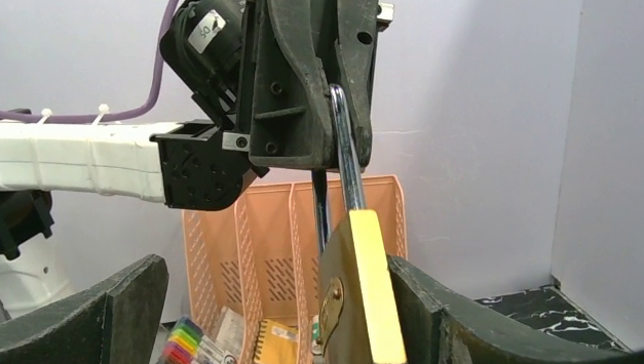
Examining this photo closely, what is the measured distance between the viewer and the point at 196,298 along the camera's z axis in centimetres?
66.6

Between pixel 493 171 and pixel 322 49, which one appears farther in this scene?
pixel 493 171

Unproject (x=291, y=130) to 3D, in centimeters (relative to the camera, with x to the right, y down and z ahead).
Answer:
(-1.4, -2.3, 20.0)

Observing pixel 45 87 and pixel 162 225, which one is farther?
pixel 162 225

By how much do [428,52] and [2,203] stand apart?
0.618m

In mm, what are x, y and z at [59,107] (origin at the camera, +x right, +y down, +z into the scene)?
(-410, -117, 675)

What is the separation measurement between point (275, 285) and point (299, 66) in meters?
0.620

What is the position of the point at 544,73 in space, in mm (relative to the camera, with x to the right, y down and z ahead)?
(370, -180, 775)

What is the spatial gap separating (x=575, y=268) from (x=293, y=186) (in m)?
0.547

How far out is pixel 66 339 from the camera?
0.078m

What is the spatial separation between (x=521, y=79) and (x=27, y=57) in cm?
78.1

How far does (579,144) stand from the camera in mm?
793

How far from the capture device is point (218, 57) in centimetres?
30.1

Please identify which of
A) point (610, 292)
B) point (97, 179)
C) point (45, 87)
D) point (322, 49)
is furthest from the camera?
point (610, 292)

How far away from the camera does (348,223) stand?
0.125 m

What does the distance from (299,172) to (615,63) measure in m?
0.509

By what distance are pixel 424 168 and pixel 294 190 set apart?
0.246m

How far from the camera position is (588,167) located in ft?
2.551

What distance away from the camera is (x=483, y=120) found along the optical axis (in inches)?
30.81

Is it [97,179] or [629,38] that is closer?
[97,179]

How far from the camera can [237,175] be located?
12.57 inches

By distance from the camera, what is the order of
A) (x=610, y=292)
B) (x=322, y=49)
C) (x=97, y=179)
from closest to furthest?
(x=322, y=49)
(x=97, y=179)
(x=610, y=292)

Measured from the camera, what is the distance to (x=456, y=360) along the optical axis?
0.081m
